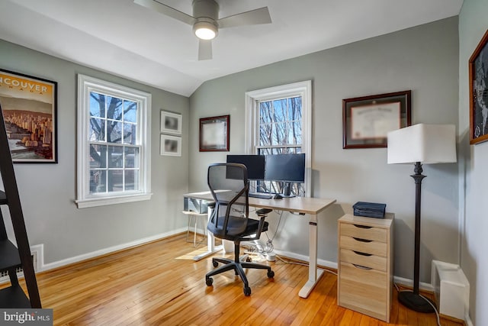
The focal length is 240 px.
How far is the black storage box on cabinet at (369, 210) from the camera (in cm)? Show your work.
Opposite edges: (352, 208), (385, 211)
Physical span ~ 29.3 cm
Span in the image = sqrt((385 - 352)**2 + (211 - 208)**2) = 33 px
Depth = focal length * physical span / span in the image = 240 * 29.3 / 33 = 213.1 cm
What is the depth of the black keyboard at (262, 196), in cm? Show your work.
Opposite edges: (248, 194), (273, 196)
Physical span ~ 29.2 cm
Span in the image = sqrt((273 - 248)**2 + (196 - 194)**2) = 25 px
Depth = focal length * physical span / span in the image = 240 * 29.2 / 25 = 280.3 cm
